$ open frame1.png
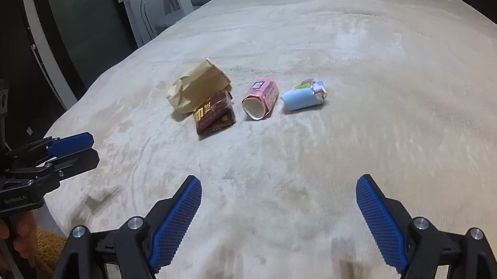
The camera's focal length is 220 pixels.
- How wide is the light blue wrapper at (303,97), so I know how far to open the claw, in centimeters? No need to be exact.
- 3cm
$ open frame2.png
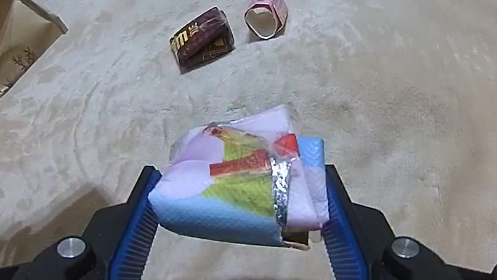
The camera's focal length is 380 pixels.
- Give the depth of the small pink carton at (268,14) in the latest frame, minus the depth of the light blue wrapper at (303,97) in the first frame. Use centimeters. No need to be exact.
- 8cm
